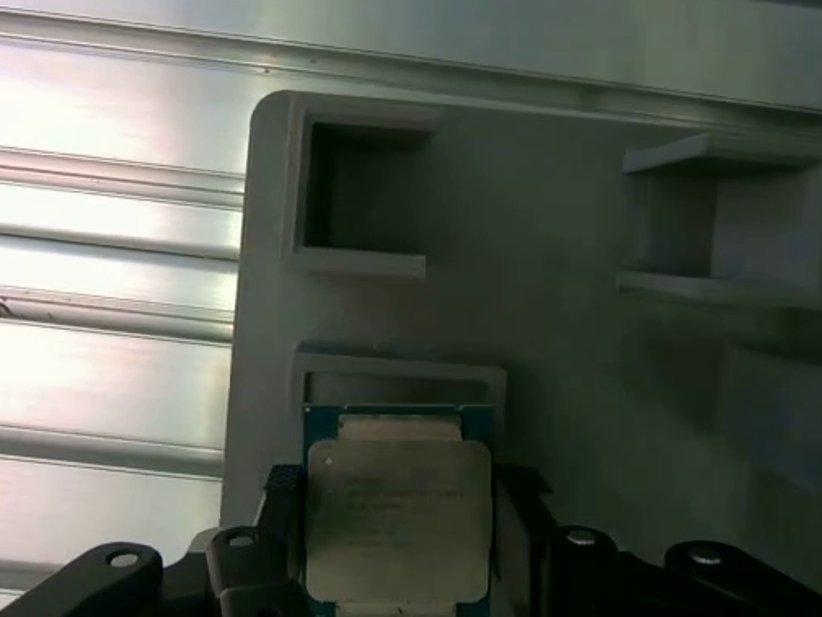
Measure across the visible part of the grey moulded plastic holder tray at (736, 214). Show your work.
True span ≈ 3.9 cm
Edges: (721, 303), (733, 137)
Span in pixels = sqrt((733 - 721)^2 + (303 - 137)^2) = 166 px
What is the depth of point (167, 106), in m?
0.19
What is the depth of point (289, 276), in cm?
18.1
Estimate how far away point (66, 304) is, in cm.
18.8
